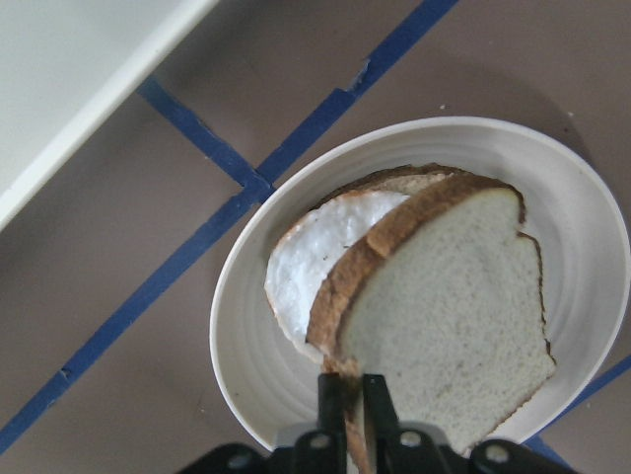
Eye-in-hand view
Q: Can you tell me which is farther away, the point at x=51, y=72 or the point at x=183, y=452?
A: The point at x=183, y=452.
Q: the point at x=526, y=200 further from lens than the point at x=44, y=86
A: Yes.
Q: Is the point at x=94, y=355 less than 10 centimeters from the camera?
A: No.
